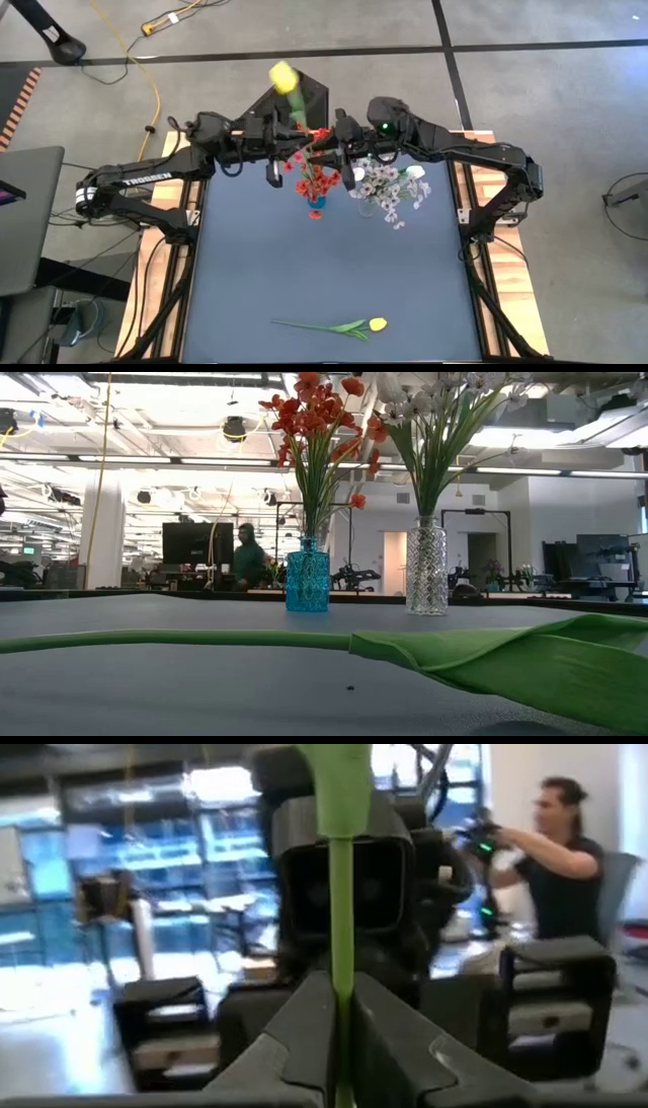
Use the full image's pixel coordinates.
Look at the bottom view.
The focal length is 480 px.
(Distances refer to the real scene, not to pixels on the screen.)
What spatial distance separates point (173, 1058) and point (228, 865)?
4.393 meters

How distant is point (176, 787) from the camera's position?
4.367 metres

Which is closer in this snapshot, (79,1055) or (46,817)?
(79,1055)

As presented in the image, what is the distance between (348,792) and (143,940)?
3.895m

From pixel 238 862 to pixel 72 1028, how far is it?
1984 mm

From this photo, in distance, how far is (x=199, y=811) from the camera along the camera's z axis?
4.383 meters

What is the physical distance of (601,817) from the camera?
432.5cm

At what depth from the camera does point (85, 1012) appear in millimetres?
3920

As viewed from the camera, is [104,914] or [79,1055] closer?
[79,1055]

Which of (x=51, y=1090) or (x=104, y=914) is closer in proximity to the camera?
(x=51, y=1090)

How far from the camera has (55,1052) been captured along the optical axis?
10.507ft

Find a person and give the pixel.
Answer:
[559,850]

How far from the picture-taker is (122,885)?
12.293 feet

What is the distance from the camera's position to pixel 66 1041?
336.1 cm

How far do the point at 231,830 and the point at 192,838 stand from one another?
370 millimetres

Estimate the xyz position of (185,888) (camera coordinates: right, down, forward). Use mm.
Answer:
(-1286, -343, 4364)

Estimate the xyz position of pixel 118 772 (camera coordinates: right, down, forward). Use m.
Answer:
(-1.921, -1.426, 4.326)

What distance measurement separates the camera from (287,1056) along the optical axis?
0.222ft
